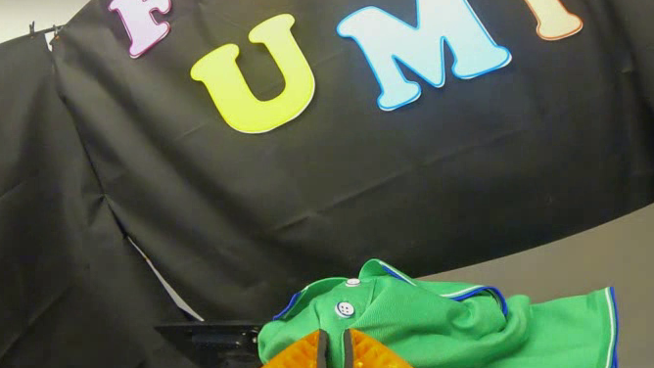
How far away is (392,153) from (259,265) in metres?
0.528

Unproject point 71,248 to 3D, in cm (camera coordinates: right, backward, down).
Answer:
(-76.0, -70.9, 20.3)

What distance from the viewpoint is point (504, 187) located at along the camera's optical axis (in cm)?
76.2

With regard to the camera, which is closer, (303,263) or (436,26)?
(436,26)

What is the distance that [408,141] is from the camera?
0.782m

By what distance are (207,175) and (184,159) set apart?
3.52 inches

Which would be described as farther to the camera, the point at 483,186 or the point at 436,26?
the point at 483,186

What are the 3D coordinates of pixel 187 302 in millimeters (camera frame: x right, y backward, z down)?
(-471, -930, 447)

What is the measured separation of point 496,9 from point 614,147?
55.4cm

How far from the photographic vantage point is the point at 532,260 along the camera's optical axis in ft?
0.927

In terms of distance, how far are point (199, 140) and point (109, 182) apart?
35.5 cm

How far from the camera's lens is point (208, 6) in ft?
2.447

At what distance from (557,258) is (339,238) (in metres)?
0.647

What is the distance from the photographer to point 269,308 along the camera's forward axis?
0.937 metres

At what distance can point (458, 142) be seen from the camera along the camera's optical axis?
75.4cm

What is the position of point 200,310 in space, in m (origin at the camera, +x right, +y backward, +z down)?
(-0.432, -0.941, 0.481)

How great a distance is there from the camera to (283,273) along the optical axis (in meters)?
0.908

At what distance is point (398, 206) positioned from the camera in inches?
32.60

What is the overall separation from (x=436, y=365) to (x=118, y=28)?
1202mm

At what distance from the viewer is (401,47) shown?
0.705 meters
